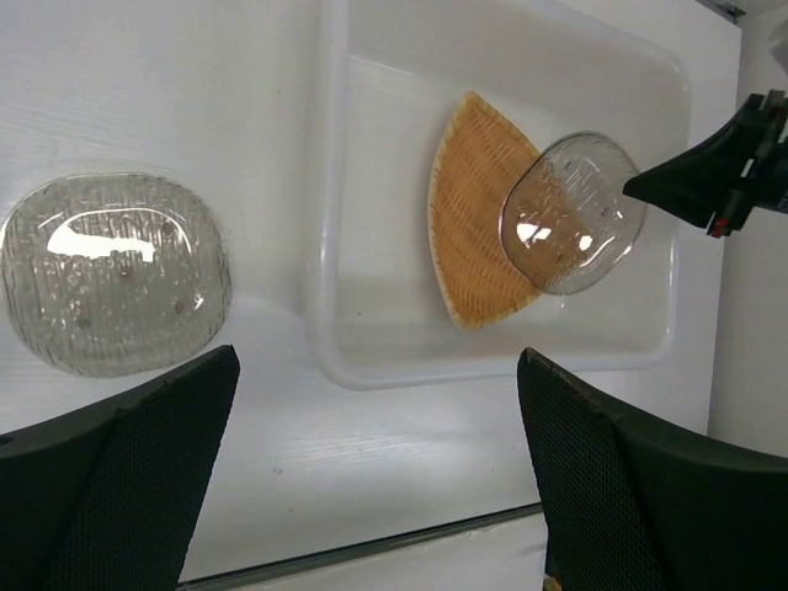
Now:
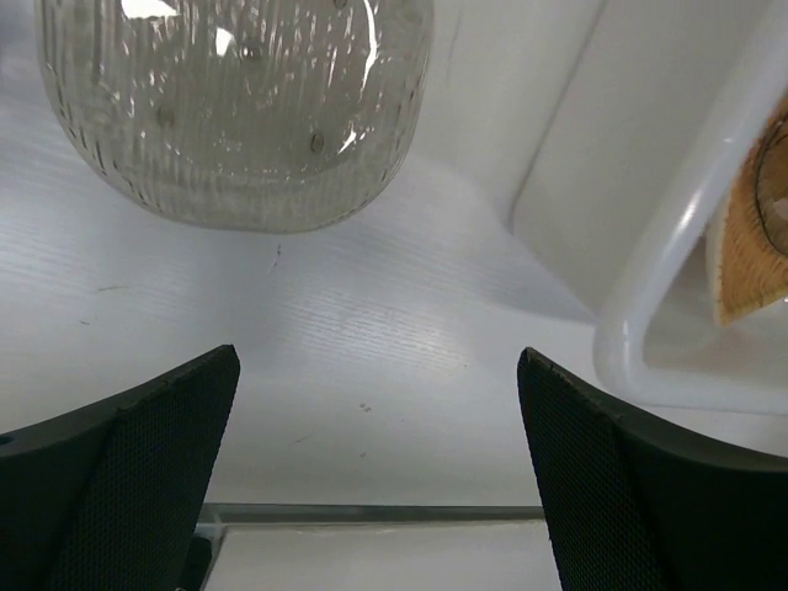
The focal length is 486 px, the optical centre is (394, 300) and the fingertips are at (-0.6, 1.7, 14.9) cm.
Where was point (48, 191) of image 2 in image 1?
[23, 385]
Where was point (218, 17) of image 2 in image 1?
[101, 263]
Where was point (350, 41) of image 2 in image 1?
[180, 247]
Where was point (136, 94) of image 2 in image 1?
[64, 316]
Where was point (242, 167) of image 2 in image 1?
[137, 336]
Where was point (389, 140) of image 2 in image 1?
[221, 292]
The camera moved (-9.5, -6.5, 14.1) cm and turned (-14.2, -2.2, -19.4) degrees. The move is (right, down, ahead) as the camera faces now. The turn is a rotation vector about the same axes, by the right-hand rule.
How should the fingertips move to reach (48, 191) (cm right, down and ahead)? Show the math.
Same point in image 1: (23, 385)
Lens distortion: small
With the camera's turn undone = (23, 385) rotated by (14.2, 2.2, 19.4) degrees = (58, 142)
Shift in y = 142 - 191 = -49 px
Pixels from centre = 142 - 300 = -158 px
Depth = (focal length × move down - pixels from centre × move ahead) / shift = (486 × (-6.5) - (-158) × 14.1) / (-49) = (-3159 - (-2227.8)) / (-49) = -931.2 / (-49) = 19.0 cm
Right of the camera ≈ -13.7 cm
Down from the camera ≈ -4.3 cm
From the fingertips = (right, down, depth) - fingertips = (-13.7, -4.3, 19.0) - (-0.6, 1.7, 14.9) = (-13.1, -6.0, 4.1) cm
Between the fingers? no
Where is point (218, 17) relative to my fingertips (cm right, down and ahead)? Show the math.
Same point in image 1: (101, 263)
Lens distortion: small
With the camera's turn undone = (101, 263) rotated by (14.2, 2.2, 19.4) degrees = (155, 41)
Shift in x = 155 - 218 = -63 px
Pixels from centre = 155 - 394 = -239 px
Depth = (focal length × move right - pixels from centre × move ahead) / shift = (486 × (-9.5) - (-239) × 14.1) / (-63) = (-4617 - (-3369.9)) / (-63) = -1247.1 / (-63) = 19.8 cm
Right of the camera ≈ -7.3 cm
Down from the camera ≈ -11.7 cm
From the fingertips = (right, down, depth) - fingertips = (-7.3, -11.7, 19.8) - (-0.6, 1.7, 14.9) = (-6.7, -13.4, 4.9) cm
Between the fingers? no
